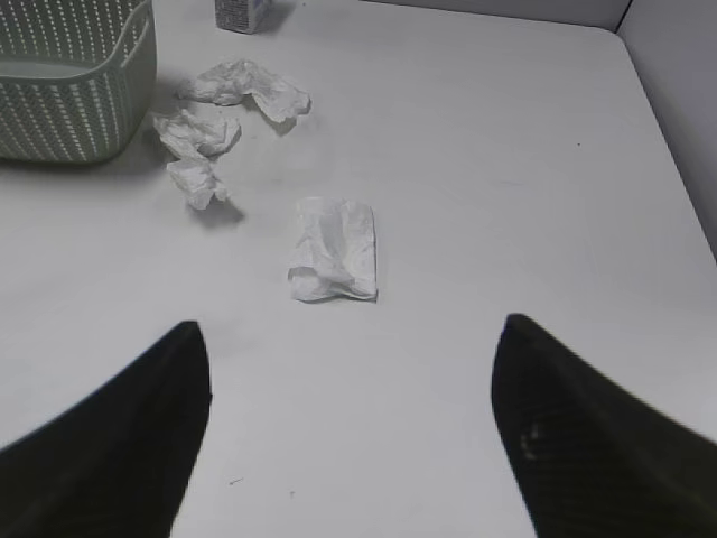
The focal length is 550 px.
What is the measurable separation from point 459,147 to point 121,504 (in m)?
0.431

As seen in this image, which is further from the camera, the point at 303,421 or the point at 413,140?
the point at 413,140

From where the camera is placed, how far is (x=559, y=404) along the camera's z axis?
0.090 m

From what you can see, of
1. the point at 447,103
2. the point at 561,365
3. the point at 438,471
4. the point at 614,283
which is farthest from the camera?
the point at 447,103

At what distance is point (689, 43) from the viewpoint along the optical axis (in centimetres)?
50.0

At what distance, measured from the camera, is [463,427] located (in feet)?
1.035

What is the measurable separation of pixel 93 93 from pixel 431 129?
0.884ft

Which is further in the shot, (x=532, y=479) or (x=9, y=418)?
(x=9, y=418)

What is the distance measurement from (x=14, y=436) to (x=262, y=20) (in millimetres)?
450

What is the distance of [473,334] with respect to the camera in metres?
0.355

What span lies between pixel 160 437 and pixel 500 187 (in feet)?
1.275

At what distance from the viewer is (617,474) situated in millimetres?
72

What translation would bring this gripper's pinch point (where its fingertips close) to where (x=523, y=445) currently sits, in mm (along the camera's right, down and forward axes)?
(32, 12, -15)

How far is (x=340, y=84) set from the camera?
51.9 cm

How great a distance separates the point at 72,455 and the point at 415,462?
256mm

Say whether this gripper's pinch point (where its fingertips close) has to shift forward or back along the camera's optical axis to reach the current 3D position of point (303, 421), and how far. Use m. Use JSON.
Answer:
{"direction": "forward", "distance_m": 0.190}

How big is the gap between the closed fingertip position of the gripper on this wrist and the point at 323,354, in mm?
222

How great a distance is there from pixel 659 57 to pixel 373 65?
0.281 meters

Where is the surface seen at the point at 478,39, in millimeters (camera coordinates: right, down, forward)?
(125, -221, 586)

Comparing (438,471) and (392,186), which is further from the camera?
(392,186)

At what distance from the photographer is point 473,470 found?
30.1 centimetres

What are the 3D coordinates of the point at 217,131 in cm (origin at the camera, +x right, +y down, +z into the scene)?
(-11.9, -9.7, 45.8)

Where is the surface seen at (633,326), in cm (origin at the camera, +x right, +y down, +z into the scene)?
(18.1, 5.2, 36.8)

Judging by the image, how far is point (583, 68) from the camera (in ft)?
1.848

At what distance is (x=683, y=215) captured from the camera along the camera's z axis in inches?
17.28

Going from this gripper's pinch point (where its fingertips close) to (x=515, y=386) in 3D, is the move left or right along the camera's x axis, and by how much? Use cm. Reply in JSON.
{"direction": "right", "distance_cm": 3.2}

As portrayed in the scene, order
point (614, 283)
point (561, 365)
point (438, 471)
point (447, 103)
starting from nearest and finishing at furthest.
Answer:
point (561, 365) → point (438, 471) → point (614, 283) → point (447, 103)
